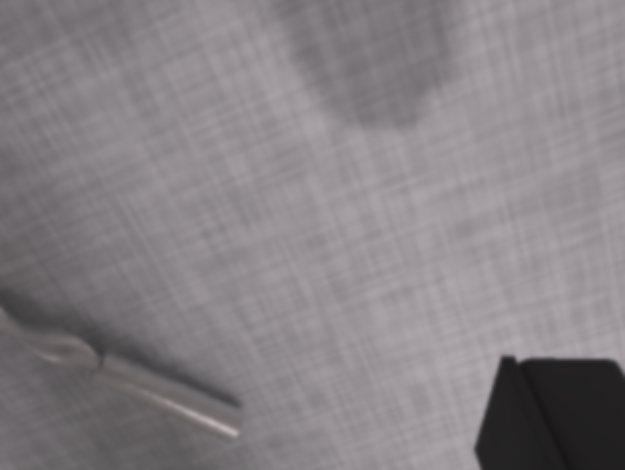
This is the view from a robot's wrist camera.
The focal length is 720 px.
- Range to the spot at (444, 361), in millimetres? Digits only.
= 182
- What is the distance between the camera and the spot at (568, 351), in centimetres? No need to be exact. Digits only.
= 18
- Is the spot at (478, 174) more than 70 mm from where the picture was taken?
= Yes
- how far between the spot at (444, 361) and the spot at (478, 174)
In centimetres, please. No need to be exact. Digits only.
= 5
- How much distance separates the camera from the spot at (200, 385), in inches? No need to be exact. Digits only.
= 7
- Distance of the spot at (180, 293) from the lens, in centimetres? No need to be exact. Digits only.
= 17
